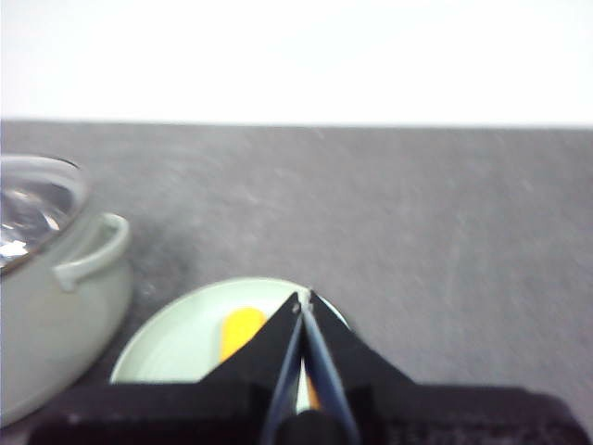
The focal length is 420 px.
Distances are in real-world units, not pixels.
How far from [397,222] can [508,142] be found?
298 mm

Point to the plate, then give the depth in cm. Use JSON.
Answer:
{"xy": [168, 342], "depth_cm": 38.7}

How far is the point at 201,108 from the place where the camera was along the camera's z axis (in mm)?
849

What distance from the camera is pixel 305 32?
2.367 ft

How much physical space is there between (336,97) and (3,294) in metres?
0.627

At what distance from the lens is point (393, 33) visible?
69.3 centimetres

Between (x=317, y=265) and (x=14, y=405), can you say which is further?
(x=317, y=265)

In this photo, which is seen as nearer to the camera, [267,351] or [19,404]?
[267,351]

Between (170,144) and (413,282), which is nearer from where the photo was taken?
(413,282)

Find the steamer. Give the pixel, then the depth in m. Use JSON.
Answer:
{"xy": [47, 306], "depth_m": 0.308}

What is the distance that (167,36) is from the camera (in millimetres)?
773

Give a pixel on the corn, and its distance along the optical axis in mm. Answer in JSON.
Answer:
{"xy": [244, 329], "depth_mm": 352}

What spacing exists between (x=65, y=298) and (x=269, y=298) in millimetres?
177

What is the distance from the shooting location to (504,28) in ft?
2.150

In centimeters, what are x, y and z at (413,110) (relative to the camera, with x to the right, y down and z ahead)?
(20.0, -20.1, 76.3)

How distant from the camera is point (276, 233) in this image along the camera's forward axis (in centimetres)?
53.3

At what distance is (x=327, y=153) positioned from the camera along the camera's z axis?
0.708 metres

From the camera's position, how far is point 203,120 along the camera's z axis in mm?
862

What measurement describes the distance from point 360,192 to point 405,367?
11.54 inches

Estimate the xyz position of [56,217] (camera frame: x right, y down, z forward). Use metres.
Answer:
(-0.256, -0.004, 0.435)
